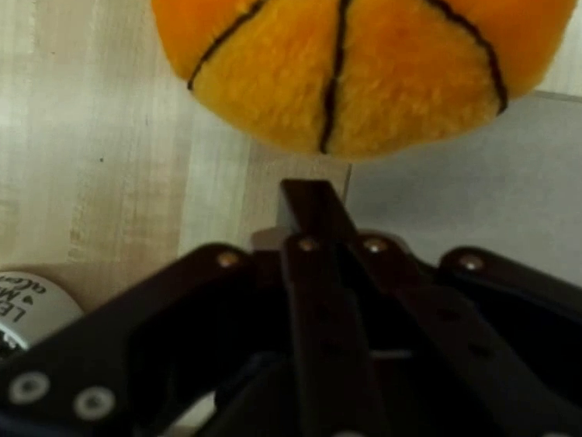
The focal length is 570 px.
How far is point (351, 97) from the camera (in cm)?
15.2
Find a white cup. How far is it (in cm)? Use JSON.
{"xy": [44, 300], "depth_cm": 25.2}
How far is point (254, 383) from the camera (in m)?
0.088
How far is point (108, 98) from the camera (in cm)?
26.1
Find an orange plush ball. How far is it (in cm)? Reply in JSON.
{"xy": [408, 32], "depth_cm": 14.2}
